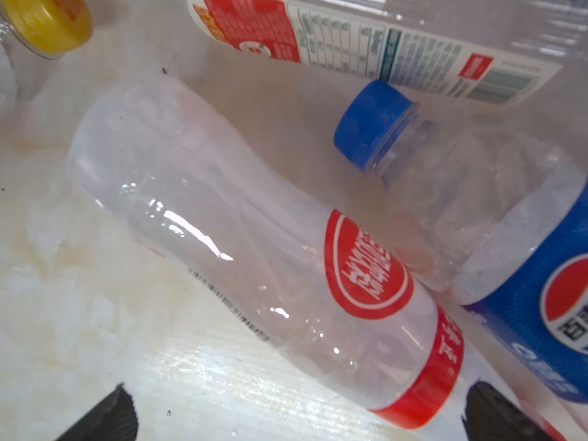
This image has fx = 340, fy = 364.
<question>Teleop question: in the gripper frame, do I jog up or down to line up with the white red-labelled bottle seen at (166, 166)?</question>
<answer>Move up.</answer>
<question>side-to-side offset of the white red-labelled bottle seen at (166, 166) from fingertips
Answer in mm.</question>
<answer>I'd say 40 mm left.</answer>
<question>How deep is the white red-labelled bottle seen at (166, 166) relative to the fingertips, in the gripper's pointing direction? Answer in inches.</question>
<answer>1.6 in in the pointing direction.</answer>
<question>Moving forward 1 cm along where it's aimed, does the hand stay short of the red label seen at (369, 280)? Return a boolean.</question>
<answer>True</answer>
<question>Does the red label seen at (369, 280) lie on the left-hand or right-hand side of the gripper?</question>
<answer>Right for the red label seen at (369, 280).</answer>
